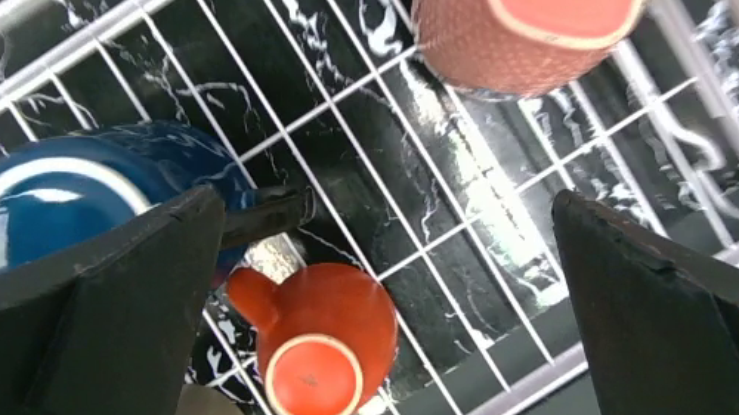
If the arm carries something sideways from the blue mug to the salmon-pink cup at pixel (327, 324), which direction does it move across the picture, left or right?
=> Right
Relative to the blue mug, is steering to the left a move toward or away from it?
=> Toward
